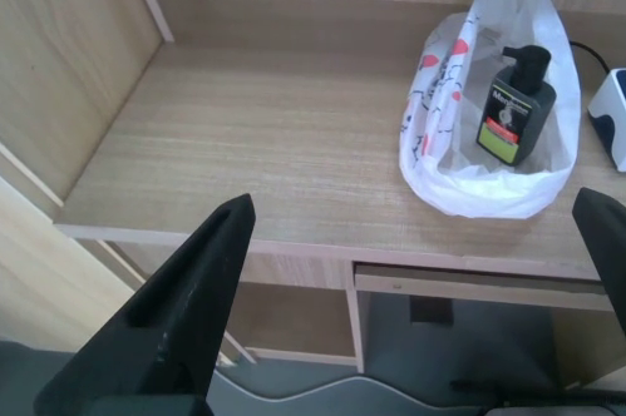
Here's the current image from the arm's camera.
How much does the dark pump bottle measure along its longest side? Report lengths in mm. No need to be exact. about 125 millimetres
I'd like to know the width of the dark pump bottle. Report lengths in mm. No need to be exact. about 61 millimetres
